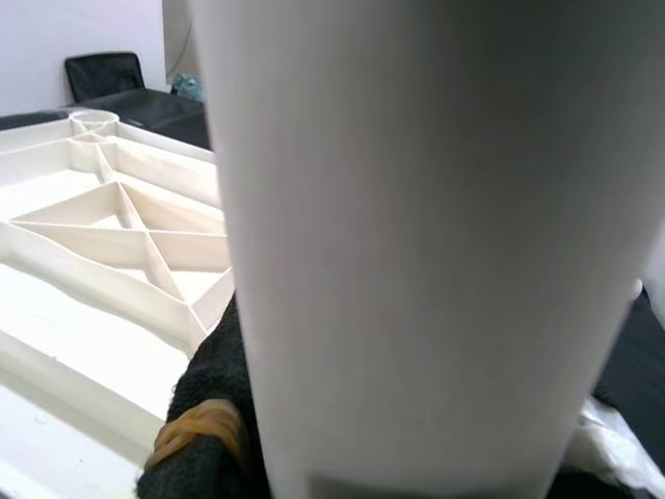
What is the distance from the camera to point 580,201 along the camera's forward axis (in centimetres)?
4.9

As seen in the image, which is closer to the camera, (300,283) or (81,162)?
(300,283)

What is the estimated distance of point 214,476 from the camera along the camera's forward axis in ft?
0.21

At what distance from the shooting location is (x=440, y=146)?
47 mm

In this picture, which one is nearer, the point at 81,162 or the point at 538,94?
the point at 538,94

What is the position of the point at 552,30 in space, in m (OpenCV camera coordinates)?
(0.022, -0.022, 0.042)

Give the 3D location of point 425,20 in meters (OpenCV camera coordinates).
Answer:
(0.009, -0.023, 0.043)

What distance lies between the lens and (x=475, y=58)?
0.143ft

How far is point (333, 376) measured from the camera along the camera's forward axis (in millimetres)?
62

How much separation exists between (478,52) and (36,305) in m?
0.29

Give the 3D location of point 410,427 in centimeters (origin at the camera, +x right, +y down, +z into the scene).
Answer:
(1.2, 2.7, 6.3)

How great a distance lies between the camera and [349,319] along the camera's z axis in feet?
0.19

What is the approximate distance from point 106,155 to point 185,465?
42.6 cm

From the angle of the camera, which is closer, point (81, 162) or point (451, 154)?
point (451, 154)

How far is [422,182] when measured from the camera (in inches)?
1.89

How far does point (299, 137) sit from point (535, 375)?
46mm

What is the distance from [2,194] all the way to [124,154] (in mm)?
107

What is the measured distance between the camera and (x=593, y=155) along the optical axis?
0.155ft

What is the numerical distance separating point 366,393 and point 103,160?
1.396 feet

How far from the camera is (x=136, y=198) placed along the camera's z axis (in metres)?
0.35

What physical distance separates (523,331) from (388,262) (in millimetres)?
20
